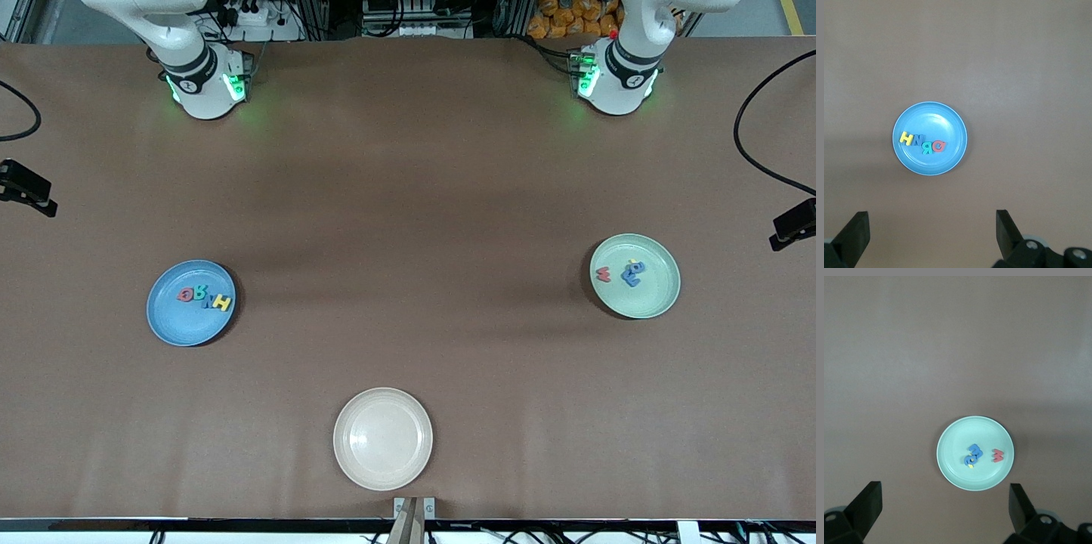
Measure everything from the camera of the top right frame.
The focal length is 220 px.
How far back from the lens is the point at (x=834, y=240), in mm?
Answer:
Maybe 112 mm.
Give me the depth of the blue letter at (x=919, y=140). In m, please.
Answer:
I'd say 0.585 m.
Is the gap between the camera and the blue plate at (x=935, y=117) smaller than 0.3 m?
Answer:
no
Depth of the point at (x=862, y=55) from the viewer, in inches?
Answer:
Looks like 22.2 in.
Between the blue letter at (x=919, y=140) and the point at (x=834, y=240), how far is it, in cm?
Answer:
approx 47.7 cm
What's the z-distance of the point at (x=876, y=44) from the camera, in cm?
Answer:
56.4 cm from the camera.
